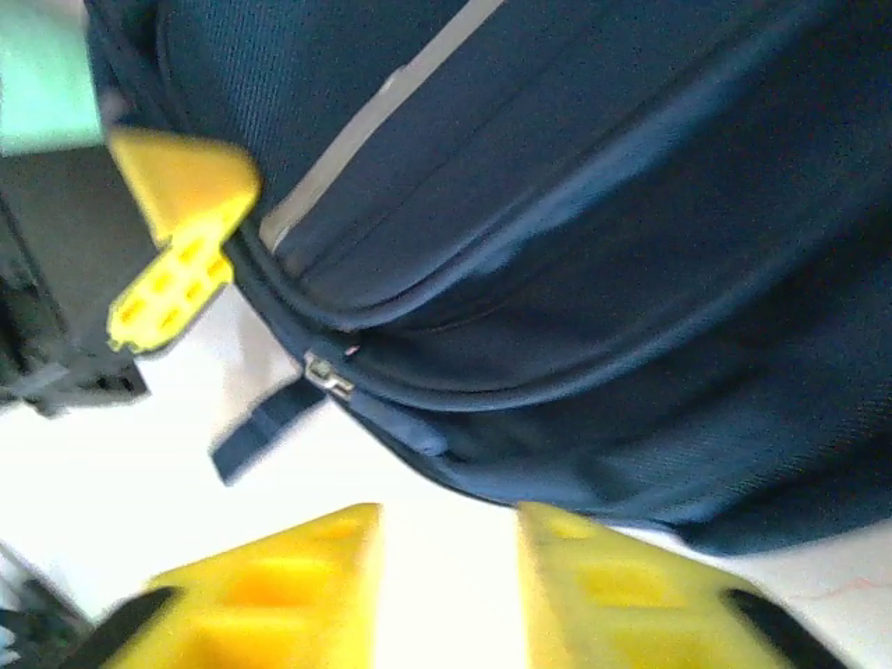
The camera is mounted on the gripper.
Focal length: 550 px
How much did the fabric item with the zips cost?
The photo doesn't show what it cost, so I can't tell.

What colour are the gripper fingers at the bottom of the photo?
Yellow

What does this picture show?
A robot's wrist camera looks down at a dark blue fabric item with zips on a white surface, with yellow gripper fingers at the bottom edge and another yellow-tipped gripper on the left.

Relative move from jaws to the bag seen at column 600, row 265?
Go 0.039 metres to the right, 0.024 metres up and 0.067 metres forward.

